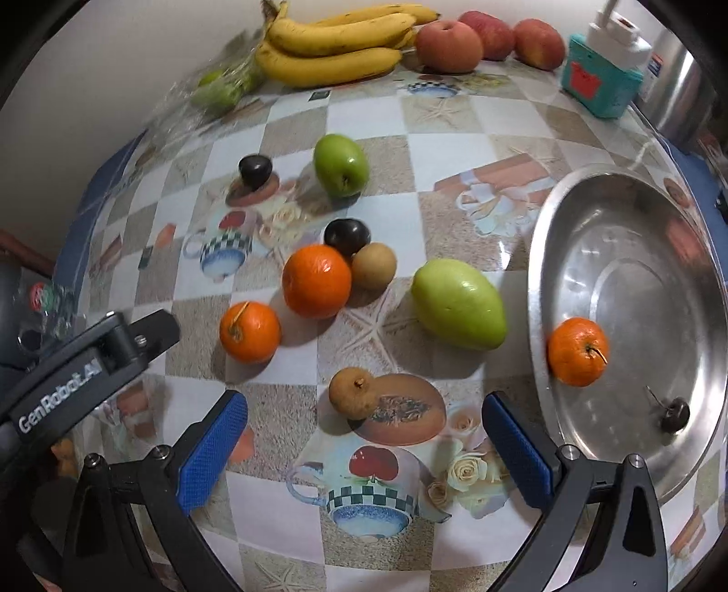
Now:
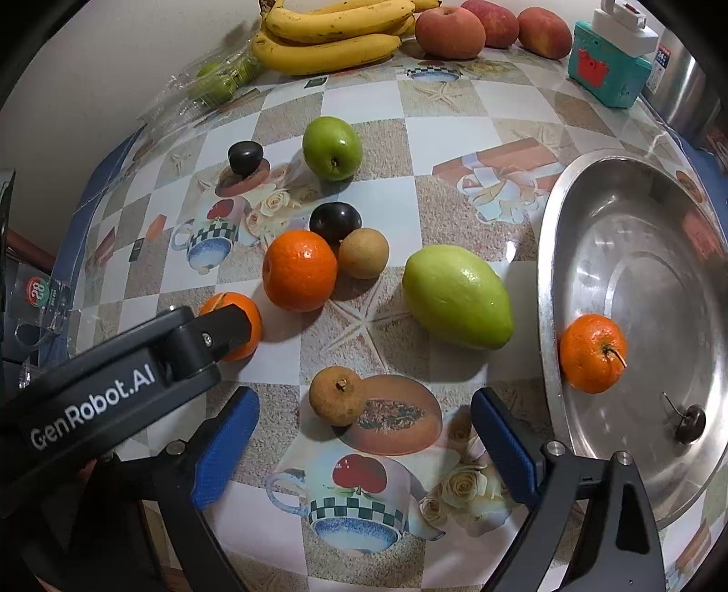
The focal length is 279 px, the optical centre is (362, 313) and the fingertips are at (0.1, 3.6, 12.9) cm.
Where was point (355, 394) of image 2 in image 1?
[370, 391]
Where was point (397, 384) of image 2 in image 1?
[406, 381]
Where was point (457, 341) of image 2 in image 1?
[458, 343]
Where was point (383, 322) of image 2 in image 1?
[392, 327]
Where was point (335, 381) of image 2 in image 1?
[354, 380]
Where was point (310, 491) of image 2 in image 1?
[328, 482]
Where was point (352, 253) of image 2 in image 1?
[364, 266]
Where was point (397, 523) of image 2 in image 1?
[408, 507]
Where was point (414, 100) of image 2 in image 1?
[415, 117]
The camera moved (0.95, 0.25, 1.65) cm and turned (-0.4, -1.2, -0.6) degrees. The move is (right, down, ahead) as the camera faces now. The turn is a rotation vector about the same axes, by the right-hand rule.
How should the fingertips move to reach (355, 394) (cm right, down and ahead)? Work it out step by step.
Match in image 1: (370, 391)
Lens distortion: small
With the camera's turn undone = (370, 391) rotated by (0.4, 1.2, 0.6) degrees = (375, 389)
Parallax in x = 375 - 355 = 20 px
Pixels from centre = 375 - 362 = 13 px
Depth = (focal length × move right - pixels from centre × move ahead) / parallax = (279 × 0.95 - 13 × 1.65) / 20 = (265.05 - 21.45) / 20 = 243.6 / 20 = 12.2 cm
Right of the camera = (x - centre x) × depth / focal length = (355 - 362) × 12.2 / 279 = -0.3 cm
Down from the camera = (y - centre y) × depth / focal length = (394 - 313) × 12.2 / 279 = 3.5 cm
From the fingertips = (right, down, depth) - fingertips = (-0.3, 3.5, 12.2) - (0.1, 3.6, 12.9) = (-0.4, -0.1, -0.7) cm
Between the fingers? yes
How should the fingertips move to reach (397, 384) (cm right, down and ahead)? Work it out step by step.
Match in image 1: (406, 381)
Lens distortion: small
With the camera's turn undone = (406, 381) rotated by (0.4, 1.2, 0.6) degrees = (411, 380)
Parallax in x = 411 - 397 = 14 px
Pixels from centre = 411 - 362 = 49 px
Depth = (focal length × move right - pixels from centre × move ahead) / parallax = (279 × 0.95 - 49 × 1.65) / 14 = (265.05 - 80.85) / 14 = 184.2 / 14 = 13.2 cm
Right of the camera = (x - centre x) × depth / focal length = (397 - 362) × 13.2 / 279 = 1.7 cm
Down from the camera = (y - centre y) × depth / focal length = (384 - 313) × 13.2 / 279 = 3.4 cm
From the fingertips = (right, down, depth) - fingertips = (1.7, 3.4, 13.2) - (0.1, 3.6, 12.9) = (1.6, -0.2, 0.3) cm
Between the fingers? yes
